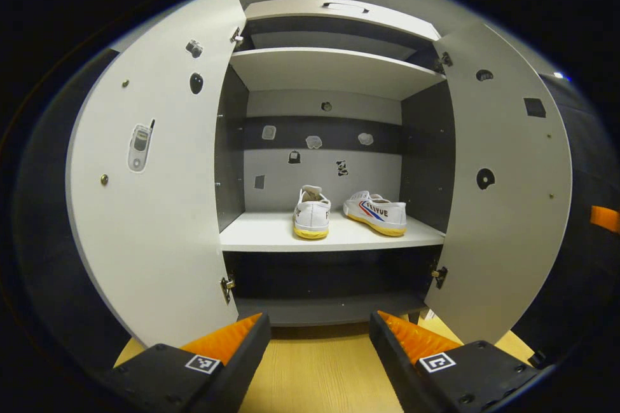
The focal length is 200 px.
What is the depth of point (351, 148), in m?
0.576
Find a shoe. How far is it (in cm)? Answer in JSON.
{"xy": [310, 215], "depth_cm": 36.2}
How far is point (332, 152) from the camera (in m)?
0.575
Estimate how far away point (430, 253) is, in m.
0.422
